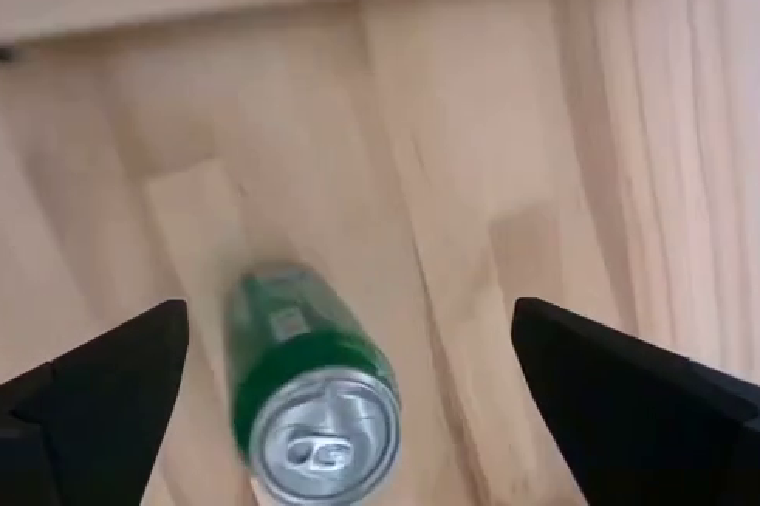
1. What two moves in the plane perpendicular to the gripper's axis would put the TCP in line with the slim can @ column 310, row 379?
left by 1.0 cm and down by 4.1 cm
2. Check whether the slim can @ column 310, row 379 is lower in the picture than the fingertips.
yes
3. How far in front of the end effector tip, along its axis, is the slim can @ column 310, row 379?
3.2 cm
